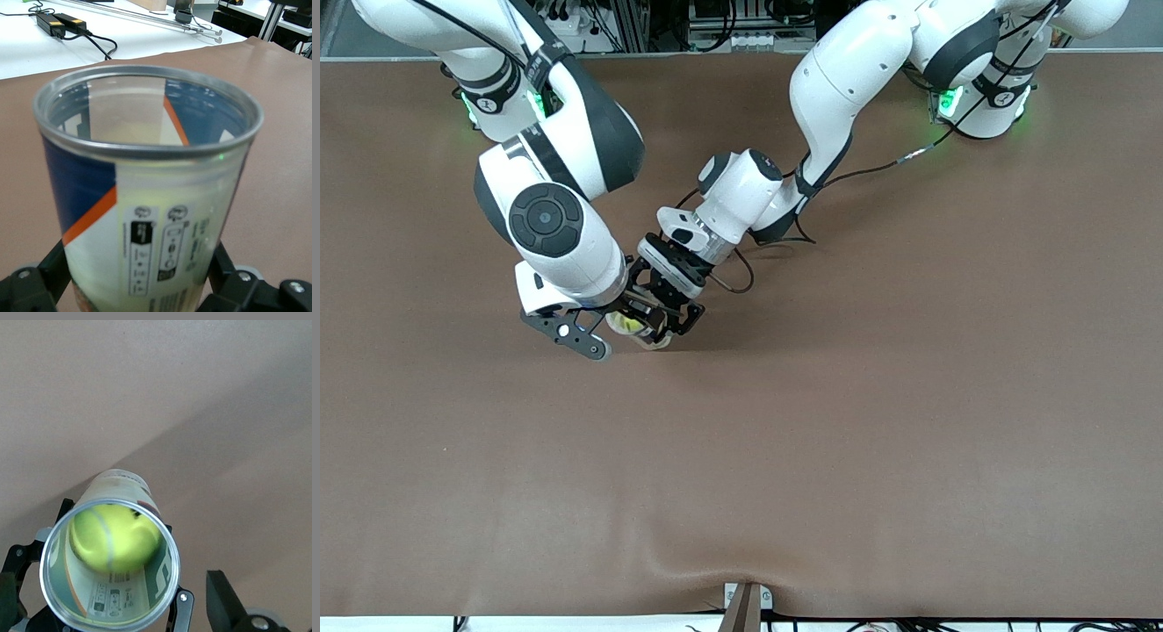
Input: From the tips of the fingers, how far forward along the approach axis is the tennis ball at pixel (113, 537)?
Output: 47 mm
